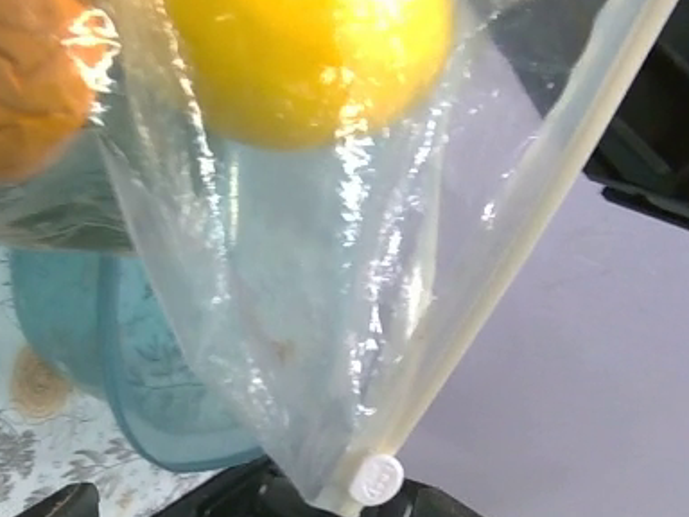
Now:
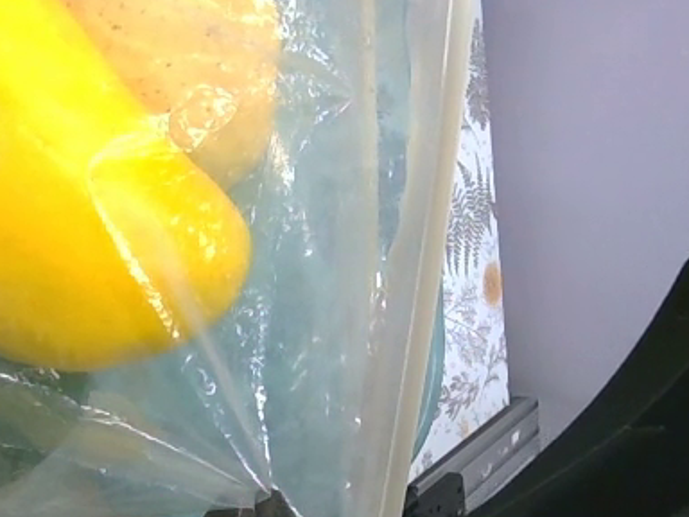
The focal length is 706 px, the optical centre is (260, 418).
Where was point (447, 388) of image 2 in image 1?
hidden
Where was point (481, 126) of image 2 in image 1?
hidden
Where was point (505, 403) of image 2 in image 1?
hidden
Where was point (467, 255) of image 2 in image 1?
hidden
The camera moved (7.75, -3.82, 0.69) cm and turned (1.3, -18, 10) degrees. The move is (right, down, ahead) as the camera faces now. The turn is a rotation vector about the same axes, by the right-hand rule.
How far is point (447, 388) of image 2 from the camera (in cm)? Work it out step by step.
In image 1: hidden, so can't triangulate
Depth by eye ≈ 60.0 cm
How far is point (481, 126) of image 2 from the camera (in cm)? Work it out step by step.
In image 1: hidden, so can't triangulate
Depth by eye ≈ 61.9 cm
